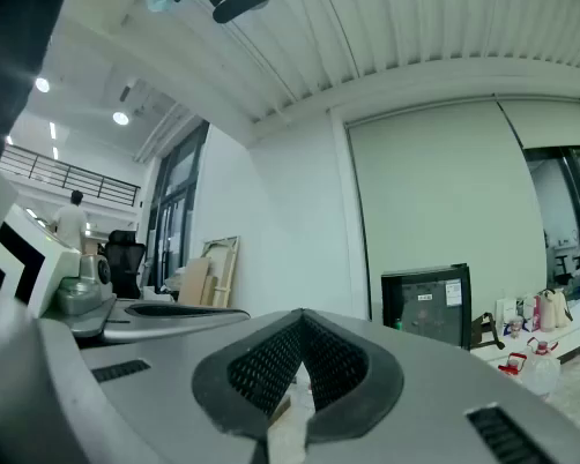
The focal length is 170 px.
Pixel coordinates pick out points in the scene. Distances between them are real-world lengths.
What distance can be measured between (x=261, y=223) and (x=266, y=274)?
0.546m

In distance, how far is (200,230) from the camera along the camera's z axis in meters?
2.500

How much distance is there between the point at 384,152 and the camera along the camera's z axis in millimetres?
1481

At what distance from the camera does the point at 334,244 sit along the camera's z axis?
1.445m

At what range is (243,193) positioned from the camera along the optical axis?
2.137 meters

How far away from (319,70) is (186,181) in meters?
3.528

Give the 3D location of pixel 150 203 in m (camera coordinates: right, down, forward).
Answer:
(-4.588, -0.895, 4.931)

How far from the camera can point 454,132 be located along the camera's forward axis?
111.9 cm

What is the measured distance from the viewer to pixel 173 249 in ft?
11.499

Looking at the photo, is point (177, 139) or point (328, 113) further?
point (177, 139)

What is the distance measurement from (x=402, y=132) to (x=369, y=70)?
0.777 m

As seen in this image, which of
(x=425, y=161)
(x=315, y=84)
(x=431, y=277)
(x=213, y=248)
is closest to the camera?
(x=431, y=277)

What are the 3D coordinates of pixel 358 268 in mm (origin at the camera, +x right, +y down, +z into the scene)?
(539, 291, 1296)

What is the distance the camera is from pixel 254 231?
6.304 feet

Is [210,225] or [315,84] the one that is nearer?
[315,84]

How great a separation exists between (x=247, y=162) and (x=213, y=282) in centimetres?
156.5

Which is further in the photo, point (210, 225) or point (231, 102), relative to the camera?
point (210, 225)

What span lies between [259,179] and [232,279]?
1.226 m

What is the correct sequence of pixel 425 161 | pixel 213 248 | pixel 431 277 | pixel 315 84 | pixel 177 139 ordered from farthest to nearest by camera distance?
1. pixel 177 139
2. pixel 213 248
3. pixel 315 84
4. pixel 425 161
5. pixel 431 277

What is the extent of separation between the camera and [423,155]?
50.23 inches

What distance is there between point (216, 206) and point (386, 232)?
2.167 metres

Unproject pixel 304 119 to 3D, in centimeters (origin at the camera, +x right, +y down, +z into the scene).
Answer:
(15.4, -135.3, 186.2)

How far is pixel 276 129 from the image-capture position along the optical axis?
2008 mm
